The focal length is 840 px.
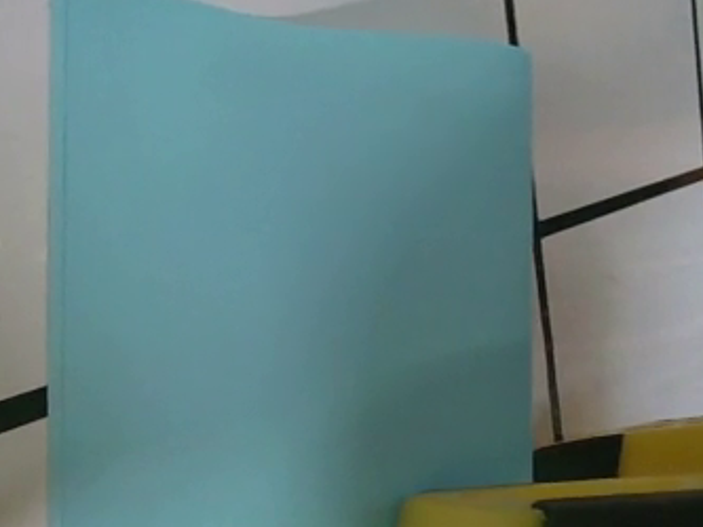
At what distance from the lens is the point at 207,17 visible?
0.407 ft

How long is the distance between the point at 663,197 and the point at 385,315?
0.12m

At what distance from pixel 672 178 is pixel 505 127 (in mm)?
85

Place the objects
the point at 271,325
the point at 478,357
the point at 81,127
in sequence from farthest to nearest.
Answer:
the point at 478,357, the point at 271,325, the point at 81,127

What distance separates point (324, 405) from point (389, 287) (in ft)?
0.09

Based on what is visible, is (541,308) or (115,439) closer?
(115,439)

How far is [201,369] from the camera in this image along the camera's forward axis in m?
0.12

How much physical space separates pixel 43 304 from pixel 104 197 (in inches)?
0.67

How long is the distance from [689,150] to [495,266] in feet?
0.35

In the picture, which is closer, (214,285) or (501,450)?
(214,285)

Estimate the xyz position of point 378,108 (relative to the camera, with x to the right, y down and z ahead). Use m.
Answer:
(0.005, -0.028, 0.152)

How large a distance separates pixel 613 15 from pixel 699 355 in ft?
0.35

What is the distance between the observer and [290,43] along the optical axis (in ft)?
0.45

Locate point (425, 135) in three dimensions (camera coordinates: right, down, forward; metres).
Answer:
(0.014, -0.024, 0.161)

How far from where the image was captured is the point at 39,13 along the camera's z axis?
10.5 cm

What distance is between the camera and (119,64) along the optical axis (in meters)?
0.11

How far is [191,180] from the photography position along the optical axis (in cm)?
12.1

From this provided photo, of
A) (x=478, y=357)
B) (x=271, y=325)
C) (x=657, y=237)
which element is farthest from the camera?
(x=657, y=237)

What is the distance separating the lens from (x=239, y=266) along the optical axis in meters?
0.13

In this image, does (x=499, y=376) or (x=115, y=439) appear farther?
(x=499, y=376)

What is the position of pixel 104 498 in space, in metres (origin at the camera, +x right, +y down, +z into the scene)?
(-0.034, 0.032, 0.110)

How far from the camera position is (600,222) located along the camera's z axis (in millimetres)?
213

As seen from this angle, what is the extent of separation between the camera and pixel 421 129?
160 mm
